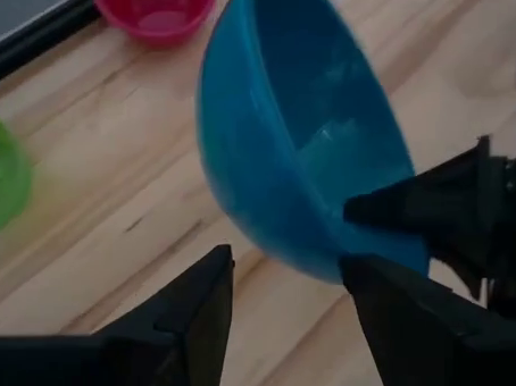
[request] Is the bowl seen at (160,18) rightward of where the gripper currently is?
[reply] No
